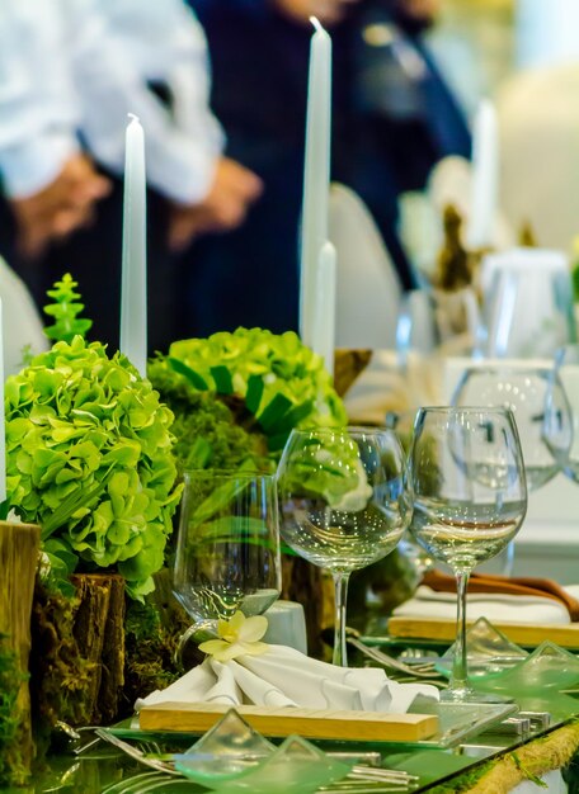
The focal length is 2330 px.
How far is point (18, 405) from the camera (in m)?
1.57
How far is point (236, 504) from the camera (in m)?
1.53
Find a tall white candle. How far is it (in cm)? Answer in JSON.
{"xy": [315, 175], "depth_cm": 198.4}
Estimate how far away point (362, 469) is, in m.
1.61
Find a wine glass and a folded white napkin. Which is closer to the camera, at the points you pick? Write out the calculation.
Wine glass: at (465, 501), depth ≈ 168.4 cm
Folded white napkin: at (291, 684), depth ≈ 151.9 cm
Comparison: 151.9 < 168.4
Closer: folded white napkin
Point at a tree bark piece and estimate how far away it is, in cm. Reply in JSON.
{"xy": [112, 655], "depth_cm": 152.3}
